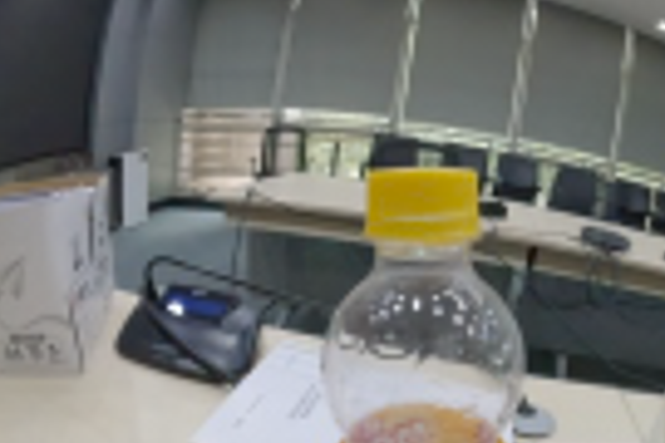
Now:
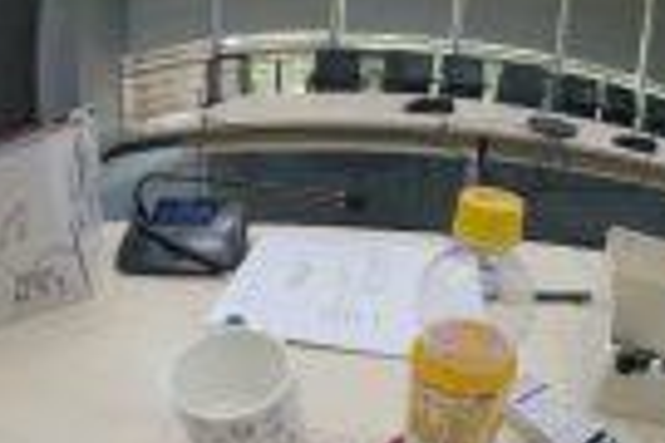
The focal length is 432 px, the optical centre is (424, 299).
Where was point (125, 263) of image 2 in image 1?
[125, 346]
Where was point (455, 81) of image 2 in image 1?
[509, 181]
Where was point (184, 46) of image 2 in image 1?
[245, 110]
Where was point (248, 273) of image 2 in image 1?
[250, 391]
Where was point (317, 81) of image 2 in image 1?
[372, 167]
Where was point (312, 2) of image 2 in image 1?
[376, 84]
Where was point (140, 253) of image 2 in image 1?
[142, 339]
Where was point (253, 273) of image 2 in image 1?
[255, 392]
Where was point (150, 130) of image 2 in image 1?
[202, 189]
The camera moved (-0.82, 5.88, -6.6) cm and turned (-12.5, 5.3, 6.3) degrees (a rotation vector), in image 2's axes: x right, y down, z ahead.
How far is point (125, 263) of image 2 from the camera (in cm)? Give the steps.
In image 1: (125, 346)
Lens distortion: too large to triangulate
Estimated depth ≈ 49.0 cm
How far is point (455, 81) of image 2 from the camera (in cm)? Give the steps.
In image 1: (509, 181)
Lens distortion: too large to triangulate
Estimated depth ≈ 444.5 cm
